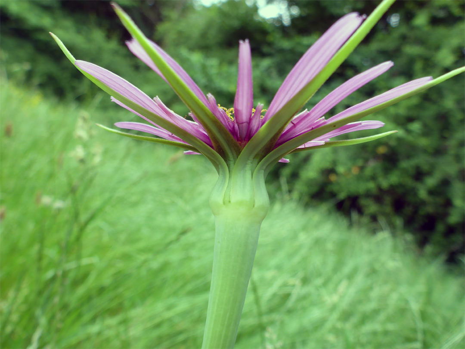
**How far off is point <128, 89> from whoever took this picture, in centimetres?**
5.4

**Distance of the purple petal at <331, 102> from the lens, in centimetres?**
5.6

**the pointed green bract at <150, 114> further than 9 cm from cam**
no

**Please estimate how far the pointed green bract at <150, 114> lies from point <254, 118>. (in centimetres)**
1.5

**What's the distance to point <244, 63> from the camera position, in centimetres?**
5.2

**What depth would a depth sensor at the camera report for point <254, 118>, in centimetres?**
5.8

